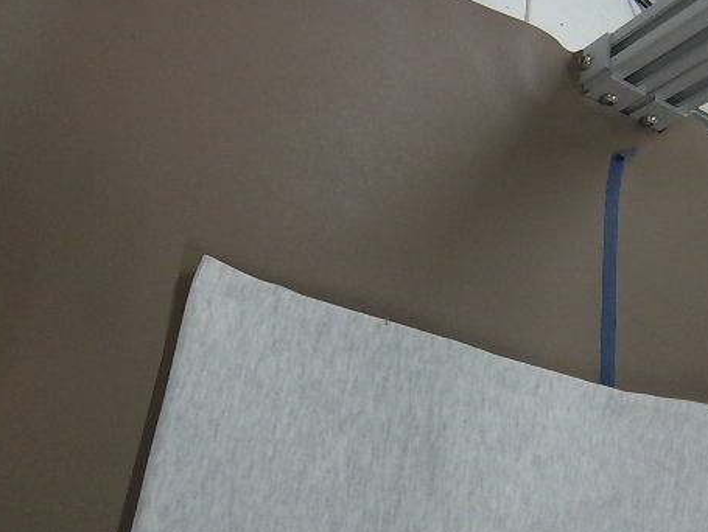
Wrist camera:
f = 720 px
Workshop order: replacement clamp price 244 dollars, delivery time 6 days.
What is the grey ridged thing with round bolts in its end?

It looks like a piece of metal framing, probably aluminium extrusion.

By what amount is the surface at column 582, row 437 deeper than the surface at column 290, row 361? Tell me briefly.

About 2.4 in further away.

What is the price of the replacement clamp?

244 dollars

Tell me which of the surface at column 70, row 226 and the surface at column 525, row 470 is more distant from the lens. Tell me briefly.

Farther: the surface at column 525, row 470

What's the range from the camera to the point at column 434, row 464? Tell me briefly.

Close to 12.7 in.

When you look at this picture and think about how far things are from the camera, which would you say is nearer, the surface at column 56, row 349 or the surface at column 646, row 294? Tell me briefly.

Pretty sure it's the surface at column 56, row 349.

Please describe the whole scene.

A smooth brown surface fills most of the view, and a light grey, softly streaked sheet or panel covers much of the lower part. A narrow blue strip runs down the right side towards it. In the upper right corner there is a bolted metal frame, with a bit of a white area behind the brown surface's edge.

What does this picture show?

It shows a pale grey, flat-sided item with a fabric-like surface over a plain brown surface, with a strip of blue tape and part of a metal frame nearby.

